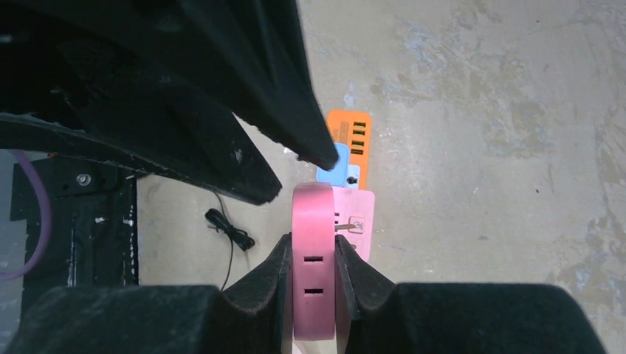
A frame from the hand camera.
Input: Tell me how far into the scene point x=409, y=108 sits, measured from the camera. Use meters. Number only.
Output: 0.385
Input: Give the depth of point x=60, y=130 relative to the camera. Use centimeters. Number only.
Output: 8.3
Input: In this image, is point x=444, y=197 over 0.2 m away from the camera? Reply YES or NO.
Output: YES
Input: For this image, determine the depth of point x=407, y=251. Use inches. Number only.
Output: 13.5
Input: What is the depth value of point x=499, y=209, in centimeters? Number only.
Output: 35.5
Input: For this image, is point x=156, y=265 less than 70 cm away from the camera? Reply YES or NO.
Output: YES
